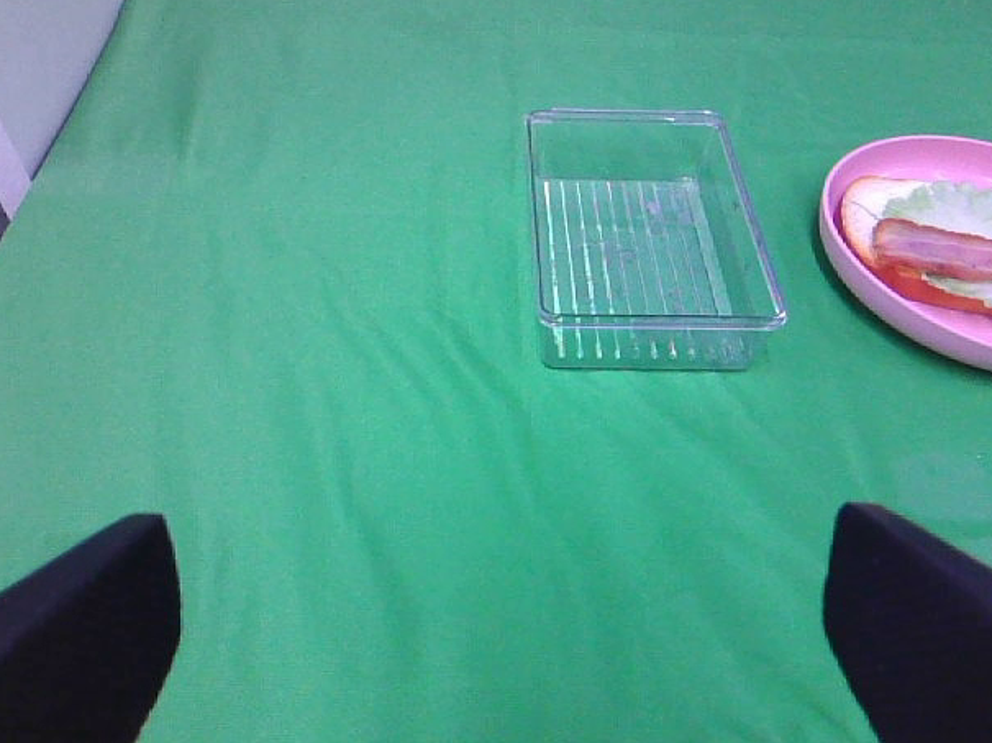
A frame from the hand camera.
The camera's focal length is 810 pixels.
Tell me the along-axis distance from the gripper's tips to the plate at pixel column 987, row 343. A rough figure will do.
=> 32 centimetres
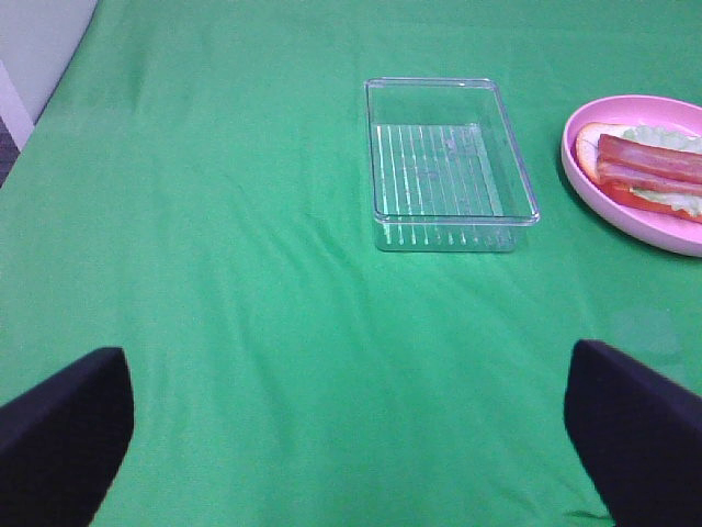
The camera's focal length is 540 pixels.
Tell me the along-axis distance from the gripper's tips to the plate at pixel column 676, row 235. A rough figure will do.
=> 32 centimetres
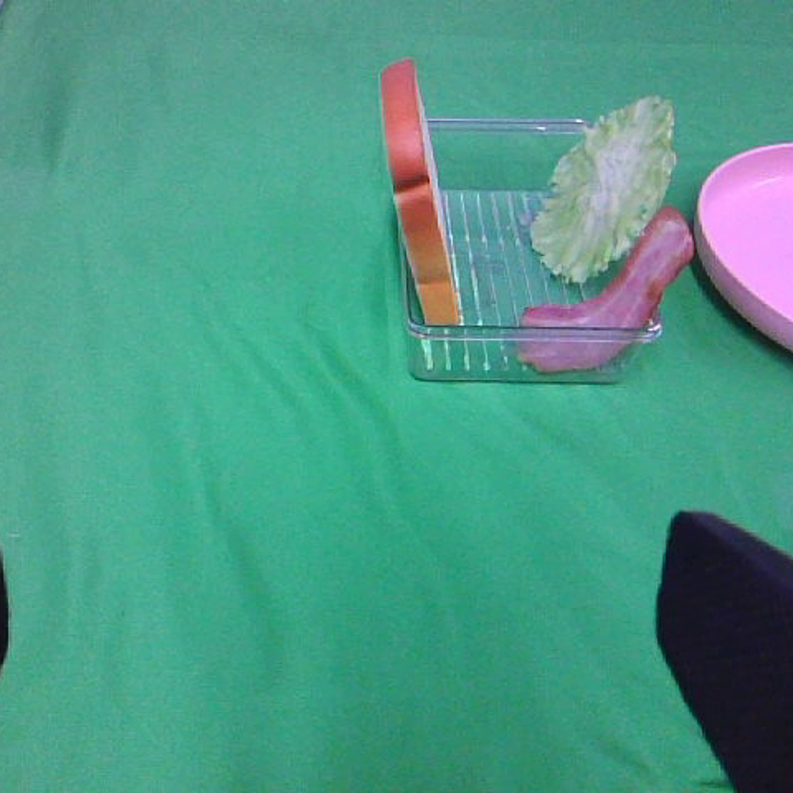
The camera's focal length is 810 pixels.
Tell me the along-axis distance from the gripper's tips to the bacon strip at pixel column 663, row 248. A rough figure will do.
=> 32 centimetres
